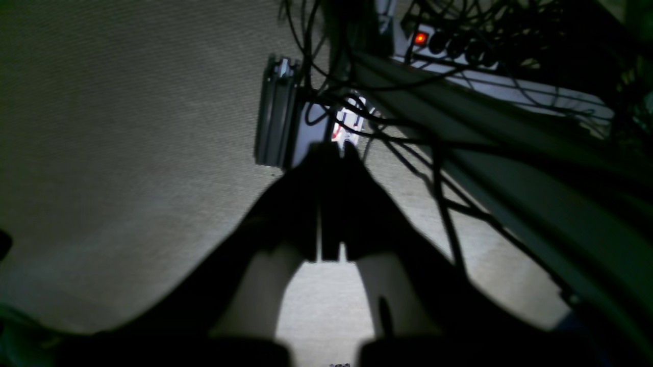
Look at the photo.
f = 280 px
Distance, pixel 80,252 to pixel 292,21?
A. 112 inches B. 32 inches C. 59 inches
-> B.
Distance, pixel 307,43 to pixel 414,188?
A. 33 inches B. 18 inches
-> B.
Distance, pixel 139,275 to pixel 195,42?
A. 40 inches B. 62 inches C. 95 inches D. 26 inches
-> D.
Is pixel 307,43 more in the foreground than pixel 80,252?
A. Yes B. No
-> A.
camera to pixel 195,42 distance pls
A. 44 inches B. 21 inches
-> B.
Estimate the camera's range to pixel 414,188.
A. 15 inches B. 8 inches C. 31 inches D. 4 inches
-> C.
